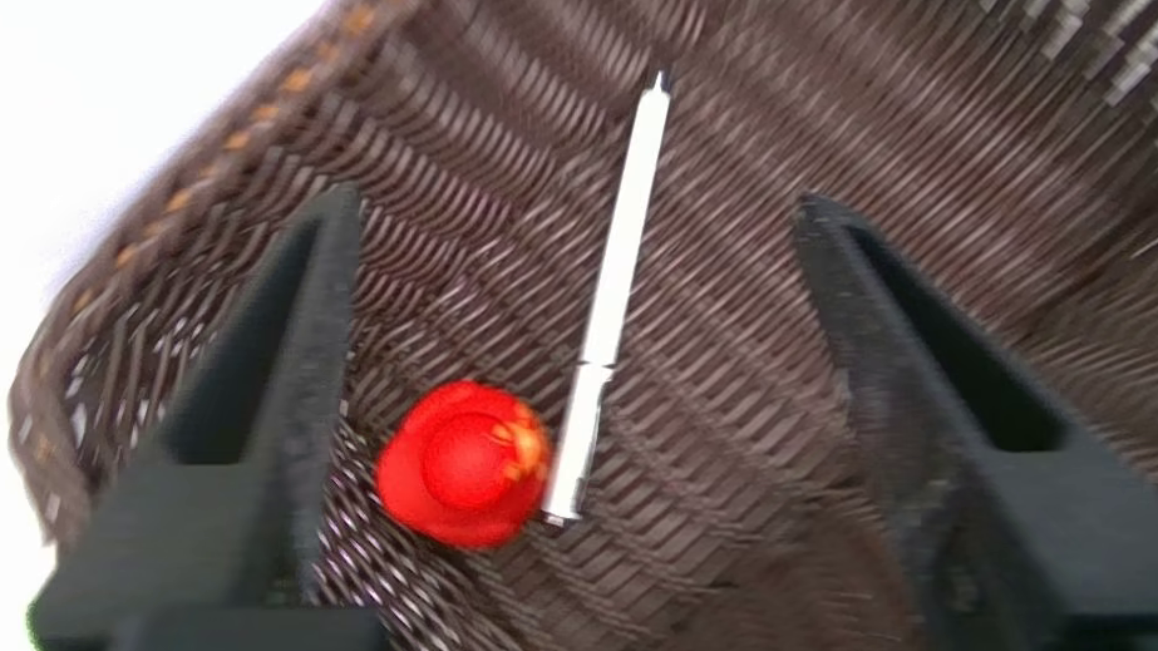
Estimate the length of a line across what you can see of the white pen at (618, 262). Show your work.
True span ≈ 14.5 cm
Opposite edges: (557, 522), (665, 70)
Apparent span = √((665 − 557)² + (522 − 70)²) = 465 px
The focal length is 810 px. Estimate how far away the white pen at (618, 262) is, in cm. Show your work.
Depth = focal length × true span ÷ apparent span = 810 × 14.5 ÷ 465 = 25.3 cm
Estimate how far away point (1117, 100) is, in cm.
21.5
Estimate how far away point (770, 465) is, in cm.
23.3
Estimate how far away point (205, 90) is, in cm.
18.3
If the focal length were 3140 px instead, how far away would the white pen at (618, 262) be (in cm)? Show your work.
Depth = focal length × true span ÷ apparent span = 3140 × 14.5 ÷ 465 = 97.9 cm
